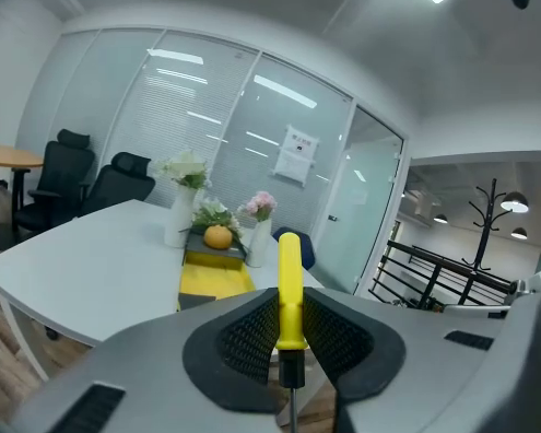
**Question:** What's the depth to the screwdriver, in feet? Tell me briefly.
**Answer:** It's 0.4 feet away.

